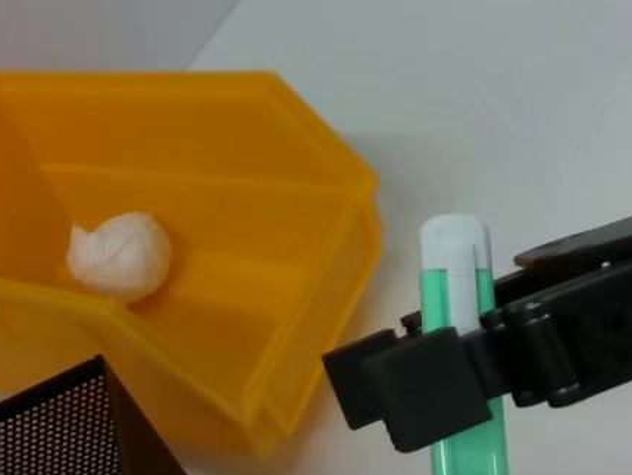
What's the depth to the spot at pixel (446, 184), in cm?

49.2 cm

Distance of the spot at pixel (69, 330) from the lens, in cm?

34.5 cm

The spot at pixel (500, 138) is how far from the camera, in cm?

50.5 cm

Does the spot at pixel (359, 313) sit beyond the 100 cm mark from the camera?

no

